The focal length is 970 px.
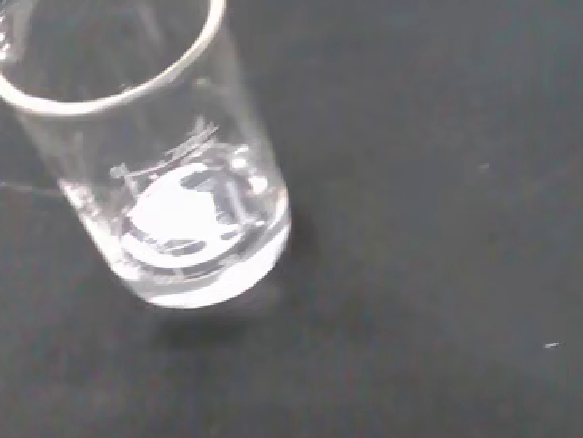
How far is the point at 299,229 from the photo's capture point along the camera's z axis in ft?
1.081

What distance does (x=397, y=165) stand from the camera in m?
0.338

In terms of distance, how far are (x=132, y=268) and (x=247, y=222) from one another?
0.039 m

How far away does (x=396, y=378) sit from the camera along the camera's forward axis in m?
0.287

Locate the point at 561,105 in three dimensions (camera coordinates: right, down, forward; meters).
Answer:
(0.094, -0.040, 0.340)

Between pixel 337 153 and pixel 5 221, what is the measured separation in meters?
0.126

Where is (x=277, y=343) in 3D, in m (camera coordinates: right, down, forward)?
(-0.004, 0.039, 0.303)

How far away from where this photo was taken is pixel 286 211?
32.8 cm

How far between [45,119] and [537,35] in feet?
0.633

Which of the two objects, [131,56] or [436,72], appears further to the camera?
[436,72]

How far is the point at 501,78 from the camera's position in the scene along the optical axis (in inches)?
13.94

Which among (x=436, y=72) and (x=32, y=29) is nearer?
(x=32, y=29)

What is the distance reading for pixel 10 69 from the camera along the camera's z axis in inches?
11.52

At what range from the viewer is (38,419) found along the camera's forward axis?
0.997 ft

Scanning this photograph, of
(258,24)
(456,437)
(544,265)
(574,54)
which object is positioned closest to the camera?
(456,437)

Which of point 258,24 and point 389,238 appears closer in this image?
point 389,238

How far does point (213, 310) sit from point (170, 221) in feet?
0.131

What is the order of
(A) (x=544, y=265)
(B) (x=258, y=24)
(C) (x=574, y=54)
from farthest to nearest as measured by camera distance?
1. (B) (x=258, y=24)
2. (C) (x=574, y=54)
3. (A) (x=544, y=265)

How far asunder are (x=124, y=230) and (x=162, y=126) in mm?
42

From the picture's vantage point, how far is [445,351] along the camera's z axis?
290 mm

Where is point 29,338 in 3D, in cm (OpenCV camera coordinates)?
(-8.8, 4.0, 32.5)

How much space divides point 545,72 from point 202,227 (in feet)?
0.465

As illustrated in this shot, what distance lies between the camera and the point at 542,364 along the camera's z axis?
0.281 m
